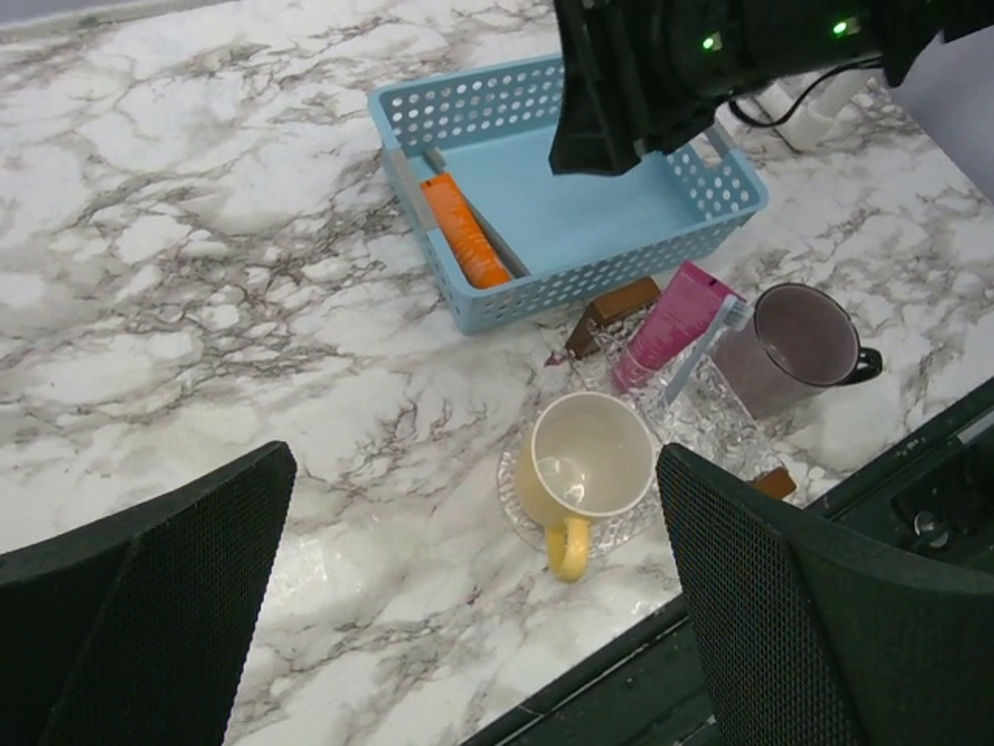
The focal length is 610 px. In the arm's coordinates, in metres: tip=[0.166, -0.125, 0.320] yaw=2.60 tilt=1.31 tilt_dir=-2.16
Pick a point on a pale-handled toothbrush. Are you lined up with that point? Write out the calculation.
Pale-handled toothbrush: pixel (702, 341)
Where the gripper would land if lowered straight down: (420, 590)
Offset right in the picture ≈ 0.162 m
Offset up in the picture ≈ 0.135 m
Picture right, in the arm's axes = (cos(yaw), sin(yaw)) = (cos(2.60), sin(2.60)) = (-0.857, 0.516)
Picture up, in the arm's axes = (-sin(yaw), cos(yaw)) = (-0.516, -0.857)
Move = offset right · picture right + offset up · picture up = 0.162 · (-0.857, 0.516) + 0.135 · (-0.516, -0.857) = (-0.208, -0.032) m
New position = tip + move = (0.166, -0.125) + (-0.208, -0.032) = (-0.042, -0.157) m
Distance to move = √((-0.208)² + (-0.032)²) = 0.210 m
Lined up (within 0.02 m)? 0.210 ≥ 0.02, so no
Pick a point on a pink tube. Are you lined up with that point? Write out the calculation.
Pink tube: pixel (667, 324)
Where the gripper would land if lowered straight down: (420, 590)
Offset right in the picture ≈ 0.156 m
Offset up in the picture ≈ 0.164 m
Picture right, in the arm's axes = (cos(yaw), sin(yaw)) = (cos(2.60), sin(2.60)) = (-0.857, 0.516)
Picture up, in the arm's axes = (-sin(yaw), cos(yaw)) = (-0.516, -0.857)
Move = offset right · picture right + offset up · picture up = 0.156 · (-0.857, 0.516) + 0.164 · (-0.516, -0.857) = (-0.218, -0.060) m
New position = tip + move = (0.166, -0.125) + (-0.218, -0.060) = (-0.052, -0.185) m
Distance to move = √((-0.218)² + (-0.060)²) = 0.226 m
Lined up (within 0.02 m)? 0.226 ≥ 0.02, so no
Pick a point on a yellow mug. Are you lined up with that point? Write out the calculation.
Yellow mug: pixel (584, 465)
Where the gripper would land if lowered straight down: (420, 590)
Offset right in the picture ≈ 0.119 m
Offset up in the picture ≈ 0.089 m
Picture right, in the arm's axes = (cos(yaw), sin(yaw)) = (cos(2.60), sin(2.60)) = (-0.857, 0.516)
Picture up, in the arm's axes = (-sin(yaw), cos(yaw)) = (-0.516, -0.857)
Move = offset right · picture right + offset up · picture up = 0.119 · (-0.857, 0.516) + 0.089 · (-0.516, -0.857) = (-0.148, -0.015) m
New position = tip + move = (0.166, -0.125) + (-0.148, -0.015) = (0.018, -0.140) m
Distance to move = √((-0.148)² + (-0.015)²) = 0.149 m
Lined up (within 0.02 m)? 0.149 ≥ 0.02, so no
